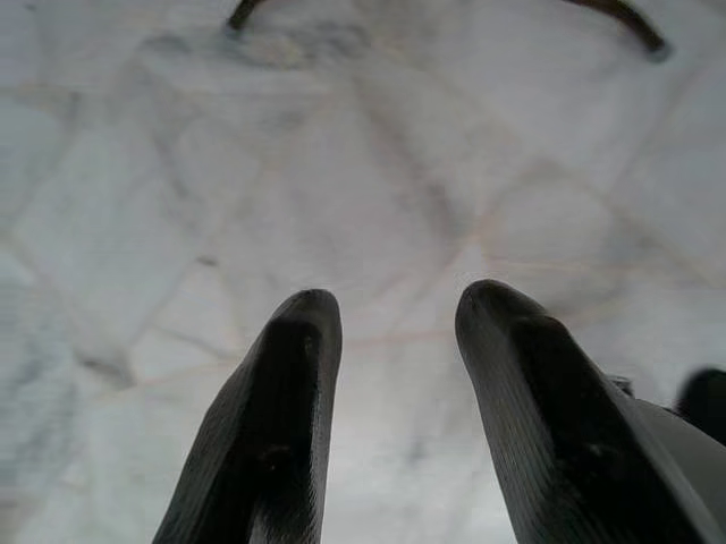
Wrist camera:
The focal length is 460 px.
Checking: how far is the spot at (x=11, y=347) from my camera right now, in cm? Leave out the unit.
81.2
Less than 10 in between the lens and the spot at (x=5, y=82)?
No.
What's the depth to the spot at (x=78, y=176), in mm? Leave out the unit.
807
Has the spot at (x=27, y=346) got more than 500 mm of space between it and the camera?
Yes.
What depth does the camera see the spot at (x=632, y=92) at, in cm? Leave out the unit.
73.1
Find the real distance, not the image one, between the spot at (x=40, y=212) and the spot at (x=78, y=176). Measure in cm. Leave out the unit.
9.8
